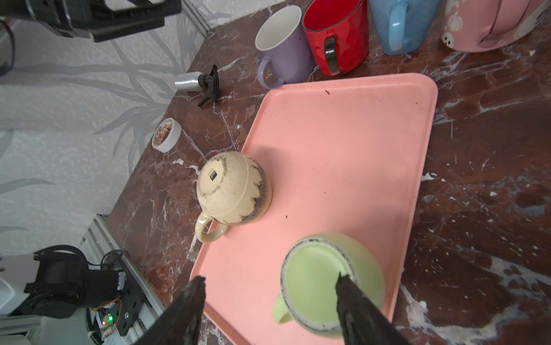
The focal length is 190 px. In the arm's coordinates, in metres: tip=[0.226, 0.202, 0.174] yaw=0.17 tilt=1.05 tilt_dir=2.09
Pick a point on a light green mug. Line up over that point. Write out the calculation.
Light green mug: at (326, 254)
Going straight down, the gripper lands at: (308, 284)
Error right in the image ≈ 0.015 m
Error up in the image ≈ 0.018 m
Image right, in the arm's axes = (cos(yaw), sin(yaw)) = (cos(0.17), sin(0.17)) = (0.986, 0.169)
Image up, in the arm's axes = (-sin(yaw), cos(yaw)) = (-0.169, 0.986)
Move = error right * image right + error up * image up = 0.015 * (0.986, 0.169) + 0.018 * (-0.169, 0.986) = (0.012, 0.020) m
Target = tip + move = (0.226, 0.202) + (0.012, 0.020) = (0.238, 0.222) m
Distance to move = sqrt(0.012^2 + 0.020^2) = 0.023 m
Lined up already (within 0.02 m)? 0.023 >= 0.02, so no
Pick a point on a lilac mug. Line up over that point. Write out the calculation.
Lilac mug: at (282, 43)
Going straight down, the gripper lands at: (308, 284)
Error right in the image ≈ -0.016 m
Error up in the image ≈ 0.310 m
Image right, in the arm's axes = (cos(yaw), sin(yaw)) = (cos(0.17), sin(0.17)) = (0.986, 0.169)
Image up, in the arm's axes = (-sin(yaw), cos(yaw)) = (-0.169, 0.986)
Move = error right * image right + error up * image up = -0.016 * (0.986, 0.169) + 0.310 * (-0.169, 0.986) = (-0.068, 0.303) m
Target = tip + move = (0.226, 0.202) + (-0.068, 0.303) = (0.158, 0.505) m
Distance to move = sqrt((-0.068)^2 + 0.303^2) = 0.311 m
Lined up already (within 0.02 m)? 0.311 >= 0.02, so no
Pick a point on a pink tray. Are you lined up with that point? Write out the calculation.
Pink tray: at (337, 141)
Going straight down, the gripper lands at: (308, 284)
Error right in the image ≈ 0.026 m
Error up in the image ≈ 0.171 m
Image right, in the arm's axes = (cos(yaw), sin(yaw)) = (cos(0.17), sin(0.17)) = (0.986, 0.169)
Image up, in the arm's axes = (-sin(yaw), cos(yaw)) = (-0.169, 0.986)
Move = error right * image right + error up * image up = 0.026 * (0.986, 0.169) + 0.171 * (-0.169, 0.986) = (-0.003, 0.173) m
Target = tip + move = (0.226, 0.202) + (-0.003, 0.173) = (0.223, 0.375) m
Distance to move = sqrt((-0.003)^2 + 0.173^2) = 0.173 m
Lined up (within 0.02 m)? 0.173 >= 0.02, so no
